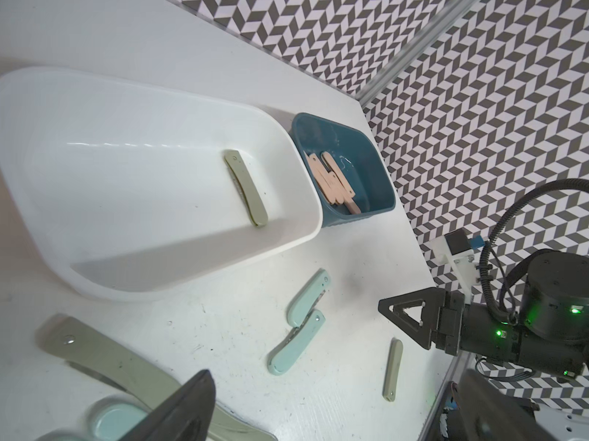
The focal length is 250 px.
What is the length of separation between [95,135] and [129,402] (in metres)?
0.214

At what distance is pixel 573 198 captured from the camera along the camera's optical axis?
46.8cm

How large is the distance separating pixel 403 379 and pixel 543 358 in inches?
9.43

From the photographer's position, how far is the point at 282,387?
269 mm

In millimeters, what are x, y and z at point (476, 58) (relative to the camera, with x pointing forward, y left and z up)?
(583, -452, 375)

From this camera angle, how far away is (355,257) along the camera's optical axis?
447 mm

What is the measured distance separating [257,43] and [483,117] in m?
0.553

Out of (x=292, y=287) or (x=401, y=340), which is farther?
(x=401, y=340)

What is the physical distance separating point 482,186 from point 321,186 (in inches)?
18.21

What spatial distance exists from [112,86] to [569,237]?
0.811 meters

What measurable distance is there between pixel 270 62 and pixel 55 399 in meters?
0.533

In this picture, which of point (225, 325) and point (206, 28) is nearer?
point (225, 325)

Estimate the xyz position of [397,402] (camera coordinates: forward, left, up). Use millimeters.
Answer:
(366, -166, -278)

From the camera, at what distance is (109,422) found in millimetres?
181

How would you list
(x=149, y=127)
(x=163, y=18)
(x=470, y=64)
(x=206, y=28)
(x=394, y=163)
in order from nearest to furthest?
(x=149, y=127)
(x=163, y=18)
(x=206, y=28)
(x=470, y=64)
(x=394, y=163)

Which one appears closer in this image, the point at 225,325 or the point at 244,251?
the point at 225,325

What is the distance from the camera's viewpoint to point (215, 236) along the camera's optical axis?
29.3 cm

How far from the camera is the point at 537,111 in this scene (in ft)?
1.650

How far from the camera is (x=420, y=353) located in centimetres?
45.7

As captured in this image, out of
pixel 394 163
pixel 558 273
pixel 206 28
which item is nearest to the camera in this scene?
pixel 558 273

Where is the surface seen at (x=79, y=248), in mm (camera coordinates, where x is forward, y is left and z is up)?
(219, 167, -22)

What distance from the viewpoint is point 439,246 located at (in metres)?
0.304

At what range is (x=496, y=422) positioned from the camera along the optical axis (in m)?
0.061
